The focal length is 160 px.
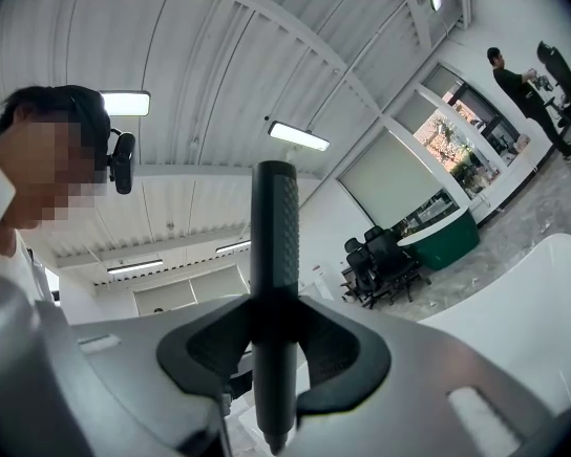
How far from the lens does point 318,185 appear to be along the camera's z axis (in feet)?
12.103

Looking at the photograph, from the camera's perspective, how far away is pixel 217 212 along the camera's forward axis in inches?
113.28

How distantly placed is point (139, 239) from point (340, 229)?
4153mm

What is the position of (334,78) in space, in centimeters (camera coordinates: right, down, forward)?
(66.7, -195.4, 151.0)

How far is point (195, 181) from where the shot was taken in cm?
197.5

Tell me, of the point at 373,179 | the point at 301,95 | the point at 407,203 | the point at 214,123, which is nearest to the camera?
the point at 214,123

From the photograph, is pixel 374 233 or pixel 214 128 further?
pixel 374 233

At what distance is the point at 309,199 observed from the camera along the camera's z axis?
13.094 feet

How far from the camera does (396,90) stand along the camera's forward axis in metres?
1.941

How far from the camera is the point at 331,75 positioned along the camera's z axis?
146.9 centimetres

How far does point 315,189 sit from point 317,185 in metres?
0.160

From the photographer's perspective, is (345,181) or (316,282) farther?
(316,282)

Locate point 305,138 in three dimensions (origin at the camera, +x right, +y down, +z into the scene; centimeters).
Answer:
(28.1, -118.7, 189.8)

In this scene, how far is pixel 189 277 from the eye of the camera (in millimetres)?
3895

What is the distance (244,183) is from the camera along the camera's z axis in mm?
2590

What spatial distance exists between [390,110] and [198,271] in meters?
5.984

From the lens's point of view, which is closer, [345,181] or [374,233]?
[374,233]

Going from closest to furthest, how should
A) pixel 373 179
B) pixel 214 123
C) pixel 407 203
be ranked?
pixel 214 123, pixel 407 203, pixel 373 179

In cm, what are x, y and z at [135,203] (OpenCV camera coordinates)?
(-207.0, -31.5, 164.6)

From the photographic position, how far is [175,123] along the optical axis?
1.176 meters

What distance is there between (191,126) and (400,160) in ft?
11.234

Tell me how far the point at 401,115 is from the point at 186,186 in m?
3.948

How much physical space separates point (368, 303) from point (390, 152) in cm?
280.1
